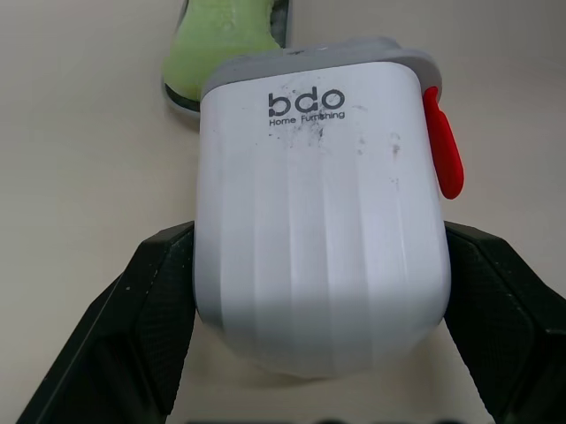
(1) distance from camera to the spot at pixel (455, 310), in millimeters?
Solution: That's 81 mm.
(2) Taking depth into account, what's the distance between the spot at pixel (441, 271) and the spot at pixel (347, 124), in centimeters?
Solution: They're about 3.8 cm apart.
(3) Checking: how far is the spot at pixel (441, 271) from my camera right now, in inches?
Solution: Looks like 2.8 in.
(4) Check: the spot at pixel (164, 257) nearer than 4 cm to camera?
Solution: nope
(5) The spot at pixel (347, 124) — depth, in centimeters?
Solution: It's 8.0 cm away.
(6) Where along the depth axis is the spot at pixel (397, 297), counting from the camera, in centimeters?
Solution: 6.8 cm.
